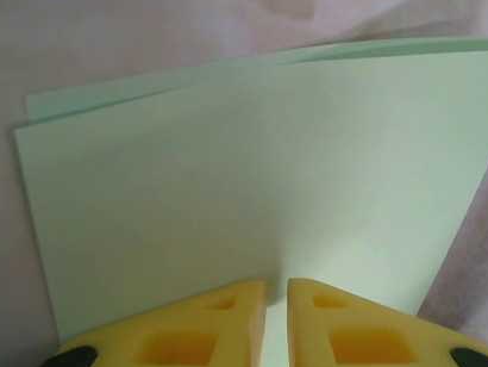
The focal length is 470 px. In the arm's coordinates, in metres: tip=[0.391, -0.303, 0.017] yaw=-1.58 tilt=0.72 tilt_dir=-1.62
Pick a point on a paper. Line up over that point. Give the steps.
Paper: at (336, 172)
Going straight down, the gripper lands at: (266, 293)
Gap right in the image: about 0.017 m
Gap up in the image: about 0.023 m
Image right, in the arm's axes = (cos(yaw), sin(yaw)) = (cos(-1.58), sin(-1.58)) = (-0.009, -1.000)
Image up, in the arm's axes = (-sin(yaw), cos(yaw)) = (1.000, -0.009)
Move = gap right * image right + gap up * image up = 0.017 * (-0.009, -1.000) + 0.023 * (1.000, -0.009) = (0.023, -0.017) m
New position = tip + move = (0.391, -0.303) + (0.023, -0.017) = (0.414, -0.320) m
Length of the move = sqrt(0.023^2 + (-0.017)^2) = 0.029 m
Lined up before the move (within 0.02 m)? 0.029 >= 0.02, so no
